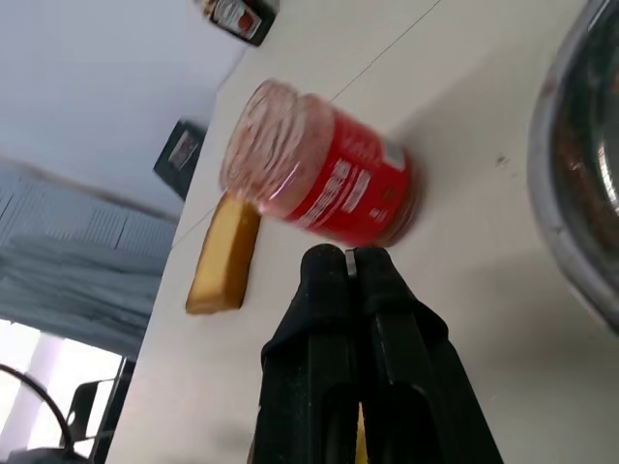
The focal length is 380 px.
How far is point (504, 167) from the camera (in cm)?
14.8
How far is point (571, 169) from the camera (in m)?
0.10
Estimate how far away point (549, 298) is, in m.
0.12
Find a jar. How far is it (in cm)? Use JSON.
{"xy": [312, 168], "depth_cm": 15.2}
